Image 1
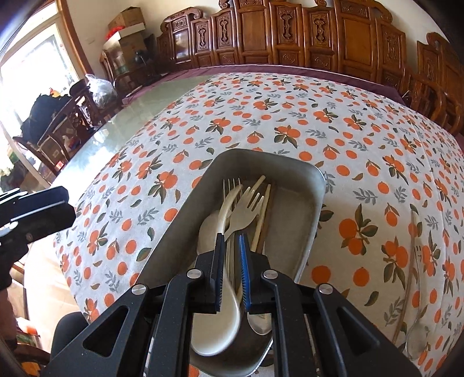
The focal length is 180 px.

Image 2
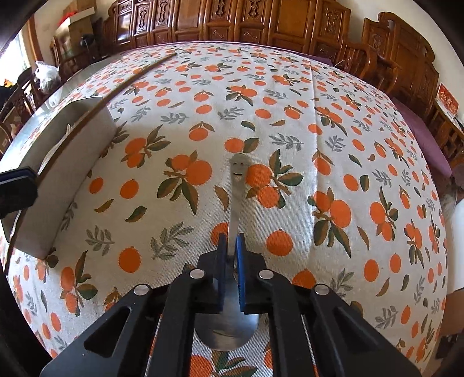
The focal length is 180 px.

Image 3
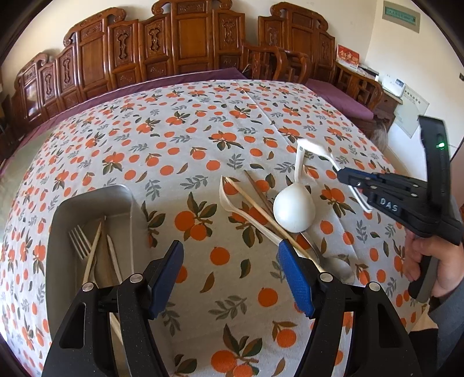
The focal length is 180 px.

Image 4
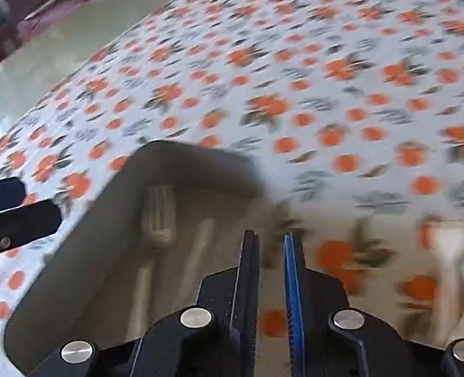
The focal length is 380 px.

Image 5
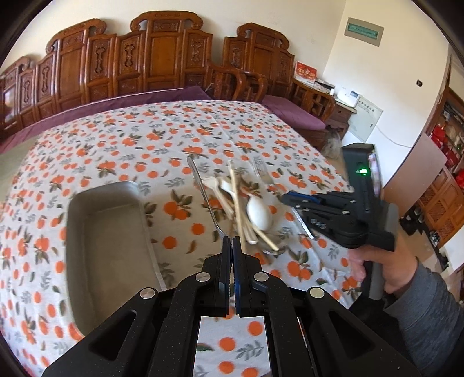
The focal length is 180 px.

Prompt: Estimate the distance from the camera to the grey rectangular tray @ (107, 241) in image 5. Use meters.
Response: Approximately 0.216 metres.

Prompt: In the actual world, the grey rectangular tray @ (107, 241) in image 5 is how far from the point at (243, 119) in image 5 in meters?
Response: Approximately 0.560 metres.

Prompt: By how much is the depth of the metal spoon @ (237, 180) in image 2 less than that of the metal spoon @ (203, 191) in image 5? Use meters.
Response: 0.166 metres.

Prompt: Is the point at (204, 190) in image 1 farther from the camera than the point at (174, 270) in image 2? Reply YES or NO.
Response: YES.

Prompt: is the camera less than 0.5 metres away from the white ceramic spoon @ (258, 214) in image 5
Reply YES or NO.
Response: YES.

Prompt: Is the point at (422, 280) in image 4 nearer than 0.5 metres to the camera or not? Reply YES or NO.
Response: YES.

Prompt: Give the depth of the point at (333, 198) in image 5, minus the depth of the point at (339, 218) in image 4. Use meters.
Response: -0.051 metres.

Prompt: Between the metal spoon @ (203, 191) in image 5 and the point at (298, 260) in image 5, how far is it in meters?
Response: Approximately 0.205 metres.

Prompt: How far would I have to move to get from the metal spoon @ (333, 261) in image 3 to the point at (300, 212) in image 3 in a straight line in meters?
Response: Approximately 0.076 metres.

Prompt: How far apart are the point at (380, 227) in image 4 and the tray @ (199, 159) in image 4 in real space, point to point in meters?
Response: Approximately 0.149 metres.

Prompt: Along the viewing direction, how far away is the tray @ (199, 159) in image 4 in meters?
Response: Approximately 0.305 metres.

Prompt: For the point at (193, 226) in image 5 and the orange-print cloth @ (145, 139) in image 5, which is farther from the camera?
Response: The orange-print cloth @ (145, 139) in image 5.

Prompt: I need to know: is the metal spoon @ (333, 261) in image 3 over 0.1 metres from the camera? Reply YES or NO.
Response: YES.

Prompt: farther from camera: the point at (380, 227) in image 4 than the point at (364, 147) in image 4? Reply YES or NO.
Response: NO.

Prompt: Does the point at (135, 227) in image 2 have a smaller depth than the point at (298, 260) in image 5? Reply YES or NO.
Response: YES.

